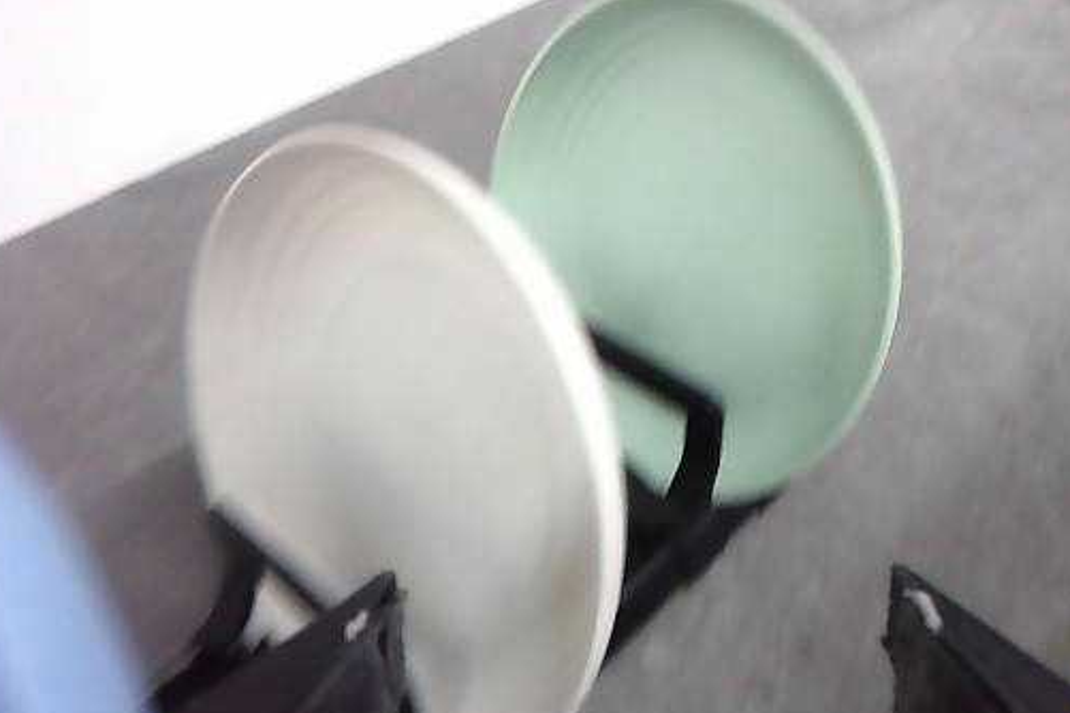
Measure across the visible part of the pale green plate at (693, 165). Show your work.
Actual size ~ 19.0 cm
Edge pixels: (583, 14), (865, 397)
Size in the image = sqrt((865 - 583)**2 + (397 - 14)**2) = 476 px
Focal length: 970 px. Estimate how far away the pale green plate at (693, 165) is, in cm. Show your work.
Depth = focal length * actual size / size in the image = 970 * 19.0 / 476 = 38.7 cm
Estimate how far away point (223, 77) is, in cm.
65.8
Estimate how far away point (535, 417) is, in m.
0.292
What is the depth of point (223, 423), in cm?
37.0
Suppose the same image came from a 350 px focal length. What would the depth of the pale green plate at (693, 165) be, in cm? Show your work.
Depth = focal length * actual size / size in the image = 350 * 19.0 / 476 = 14.0 cm
